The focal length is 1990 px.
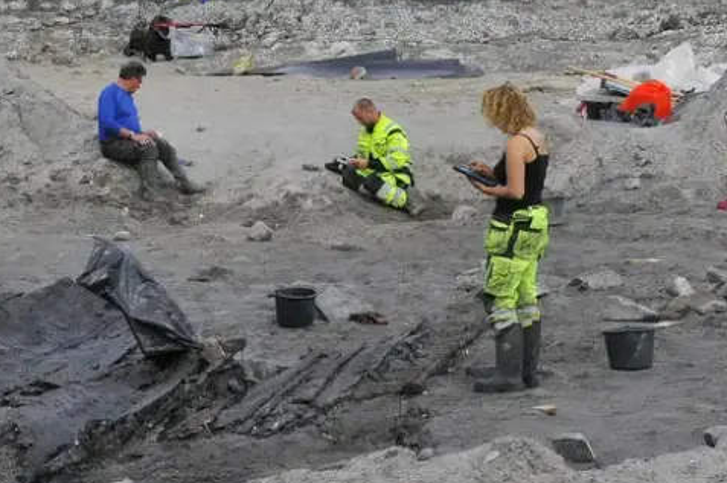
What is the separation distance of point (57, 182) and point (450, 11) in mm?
9324

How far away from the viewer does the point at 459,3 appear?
25.5 m

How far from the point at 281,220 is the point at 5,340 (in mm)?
5125

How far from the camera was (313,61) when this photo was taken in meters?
22.6

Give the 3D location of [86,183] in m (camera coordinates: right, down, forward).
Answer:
(-2.38, -0.49, 16.94)

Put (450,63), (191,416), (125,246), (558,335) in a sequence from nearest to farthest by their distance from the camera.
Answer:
(191,416) < (558,335) < (125,246) < (450,63)

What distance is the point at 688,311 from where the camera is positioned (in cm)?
1312

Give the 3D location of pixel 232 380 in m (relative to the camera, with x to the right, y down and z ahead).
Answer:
(-0.73, 0.77, 11.03)

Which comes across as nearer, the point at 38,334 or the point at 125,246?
the point at 38,334

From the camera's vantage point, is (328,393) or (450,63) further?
(450,63)

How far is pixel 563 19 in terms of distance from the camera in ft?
82.4

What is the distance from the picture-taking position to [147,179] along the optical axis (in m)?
17.0

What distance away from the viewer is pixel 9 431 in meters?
9.94

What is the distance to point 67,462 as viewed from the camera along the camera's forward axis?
9588mm

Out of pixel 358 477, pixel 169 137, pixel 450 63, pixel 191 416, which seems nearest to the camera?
pixel 358 477

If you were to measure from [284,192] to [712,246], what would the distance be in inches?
143

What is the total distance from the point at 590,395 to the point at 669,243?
4.77 meters

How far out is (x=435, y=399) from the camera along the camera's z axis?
36.1 ft

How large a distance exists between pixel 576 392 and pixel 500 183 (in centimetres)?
125

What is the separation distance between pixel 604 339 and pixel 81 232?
542 centimetres

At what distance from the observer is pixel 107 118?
16.9m

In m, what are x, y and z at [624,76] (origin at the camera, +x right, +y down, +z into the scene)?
(2.64, -1.68, 20.40)

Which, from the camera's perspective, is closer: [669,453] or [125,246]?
[669,453]
